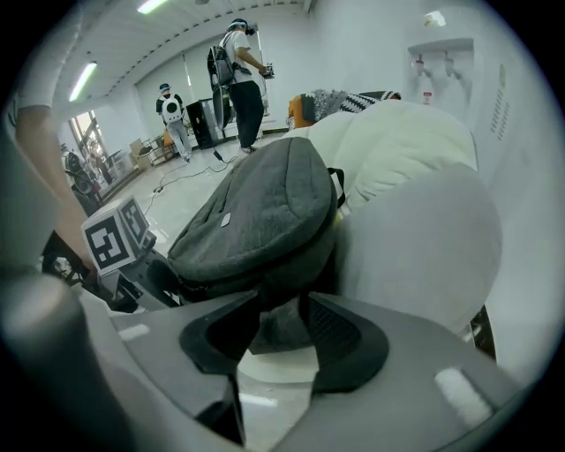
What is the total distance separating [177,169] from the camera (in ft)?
5.70

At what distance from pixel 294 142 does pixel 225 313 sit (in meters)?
0.32

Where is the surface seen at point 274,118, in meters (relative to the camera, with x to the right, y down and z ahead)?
(-0.192, -2.351, 2.435)

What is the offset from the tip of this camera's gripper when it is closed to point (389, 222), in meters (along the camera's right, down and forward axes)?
(0.134, -0.059, 0.029)

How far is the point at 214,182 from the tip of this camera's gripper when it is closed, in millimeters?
1236

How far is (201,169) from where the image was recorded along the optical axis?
1.42 m

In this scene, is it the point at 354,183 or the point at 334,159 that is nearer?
the point at 354,183

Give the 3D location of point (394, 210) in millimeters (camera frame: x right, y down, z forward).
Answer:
(141, -21, 141)

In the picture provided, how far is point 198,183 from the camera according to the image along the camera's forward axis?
1.13 m

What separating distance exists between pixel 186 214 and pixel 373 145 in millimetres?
1027

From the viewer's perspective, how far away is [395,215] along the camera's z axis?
0.439 ft

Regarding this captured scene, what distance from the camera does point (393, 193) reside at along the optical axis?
16.9 centimetres

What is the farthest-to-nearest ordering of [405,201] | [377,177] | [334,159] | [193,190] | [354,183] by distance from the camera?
[193,190]
[334,159]
[354,183]
[377,177]
[405,201]

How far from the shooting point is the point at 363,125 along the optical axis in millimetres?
329

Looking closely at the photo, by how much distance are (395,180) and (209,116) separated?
339.6cm

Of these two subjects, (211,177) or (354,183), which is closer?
(354,183)

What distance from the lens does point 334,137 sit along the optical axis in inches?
17.82

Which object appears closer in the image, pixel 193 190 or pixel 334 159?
pixel 334 159

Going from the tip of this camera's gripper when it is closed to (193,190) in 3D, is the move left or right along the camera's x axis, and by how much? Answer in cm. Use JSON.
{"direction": "left", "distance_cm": 79.1}

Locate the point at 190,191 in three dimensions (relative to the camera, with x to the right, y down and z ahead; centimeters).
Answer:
(-83.8, -31.9, 103.2)

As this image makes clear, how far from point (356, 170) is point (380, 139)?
4.59 inches

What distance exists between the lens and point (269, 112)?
7.639 feet

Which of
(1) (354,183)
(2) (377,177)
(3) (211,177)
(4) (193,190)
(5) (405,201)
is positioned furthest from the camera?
(3) (211,177)

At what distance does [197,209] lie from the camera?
80.1 cm

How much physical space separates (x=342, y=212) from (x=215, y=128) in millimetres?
3348

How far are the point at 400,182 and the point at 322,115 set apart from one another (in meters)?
0.61
